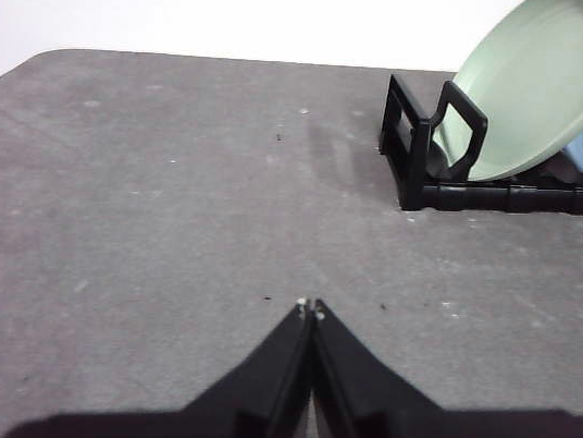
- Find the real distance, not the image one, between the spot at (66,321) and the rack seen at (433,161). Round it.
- 30 centimetres.
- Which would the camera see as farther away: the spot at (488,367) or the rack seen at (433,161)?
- The rack seen at (433,161).
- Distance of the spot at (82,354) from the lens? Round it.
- 27 centimetres.
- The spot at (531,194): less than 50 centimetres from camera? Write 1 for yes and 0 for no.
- 1
